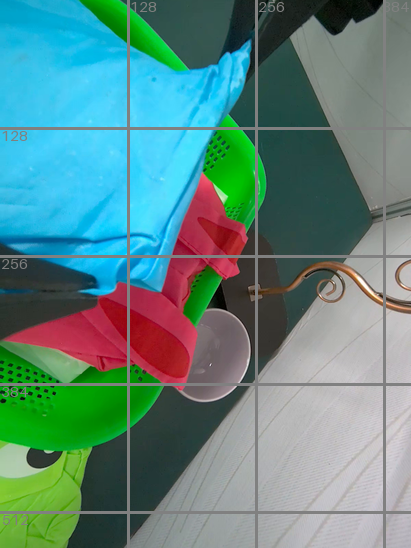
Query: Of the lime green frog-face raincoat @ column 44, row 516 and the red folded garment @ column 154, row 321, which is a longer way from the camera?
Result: the lime green frog-face raincoat
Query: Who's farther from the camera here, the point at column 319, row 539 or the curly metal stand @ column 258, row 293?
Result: the curly metal stand @ column 258, row 293
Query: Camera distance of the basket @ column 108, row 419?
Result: approximately 20.4 cm
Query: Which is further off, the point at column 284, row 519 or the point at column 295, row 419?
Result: the point at column 295, row 419
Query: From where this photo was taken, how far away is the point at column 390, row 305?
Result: approximately 22.4 cm
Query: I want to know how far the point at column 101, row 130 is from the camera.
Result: approximately 11.7 cm
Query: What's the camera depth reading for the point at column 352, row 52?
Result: approximately 49.6 cm
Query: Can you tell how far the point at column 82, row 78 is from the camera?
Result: approximately 12.1 cm
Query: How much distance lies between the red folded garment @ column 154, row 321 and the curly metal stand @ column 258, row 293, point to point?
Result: approximately 23.5 cm
